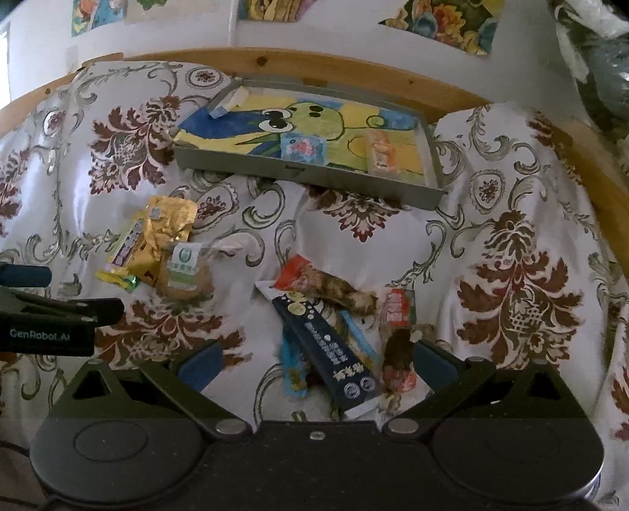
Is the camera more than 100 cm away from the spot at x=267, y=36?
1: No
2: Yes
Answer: 1
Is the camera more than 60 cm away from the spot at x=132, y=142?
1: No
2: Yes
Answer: 1
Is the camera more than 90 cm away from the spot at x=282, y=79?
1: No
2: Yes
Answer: 1
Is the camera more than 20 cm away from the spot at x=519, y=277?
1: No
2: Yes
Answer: 2
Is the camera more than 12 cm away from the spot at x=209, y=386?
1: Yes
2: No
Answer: 1
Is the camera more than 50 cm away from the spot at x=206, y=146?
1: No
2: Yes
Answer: 1
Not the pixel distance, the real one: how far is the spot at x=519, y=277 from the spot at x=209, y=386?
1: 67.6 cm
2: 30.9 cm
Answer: 2
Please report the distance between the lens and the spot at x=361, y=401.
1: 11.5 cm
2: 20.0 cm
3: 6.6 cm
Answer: 2
